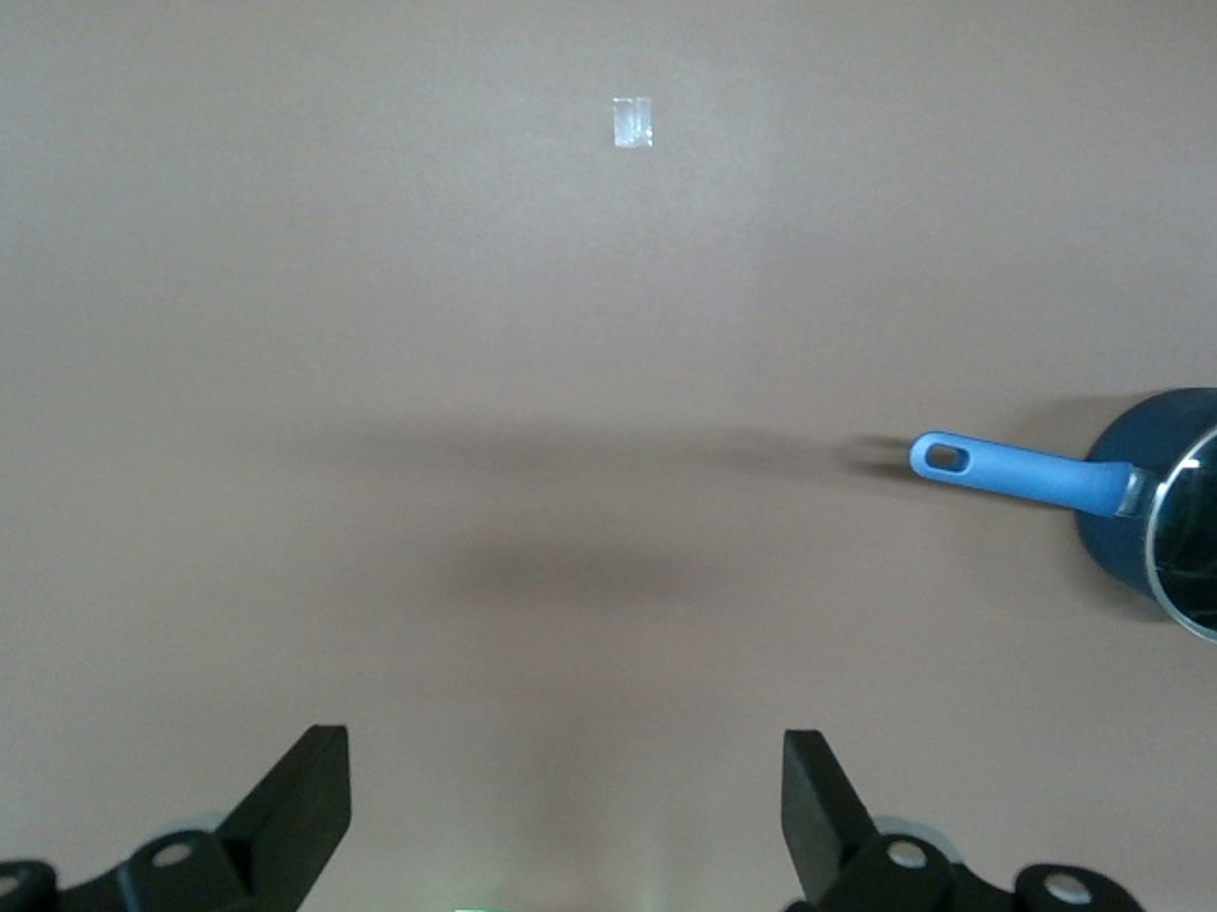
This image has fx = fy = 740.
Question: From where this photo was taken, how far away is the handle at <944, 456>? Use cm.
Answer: 45.1

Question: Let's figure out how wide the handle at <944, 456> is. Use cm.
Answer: 2.8

